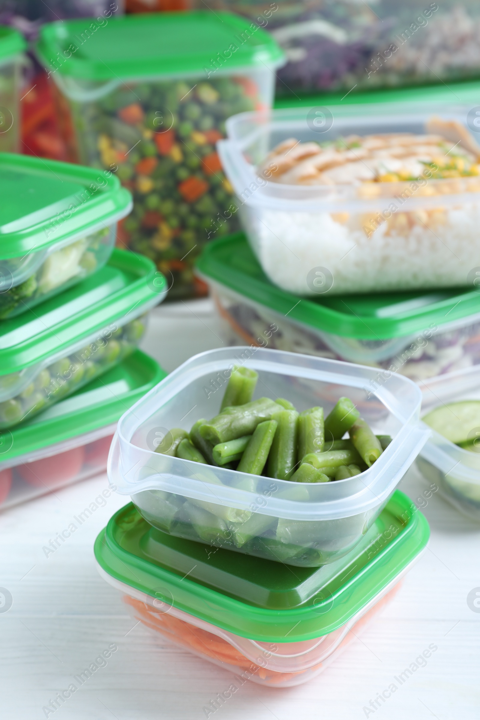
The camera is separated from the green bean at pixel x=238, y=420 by 54 centimetres.
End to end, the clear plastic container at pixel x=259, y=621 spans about 12 centimetres.
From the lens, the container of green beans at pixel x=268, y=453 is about 53 centimetres away.
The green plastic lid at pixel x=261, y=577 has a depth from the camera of 51 centimetres.
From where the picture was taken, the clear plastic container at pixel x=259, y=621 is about 49 centimetres away.
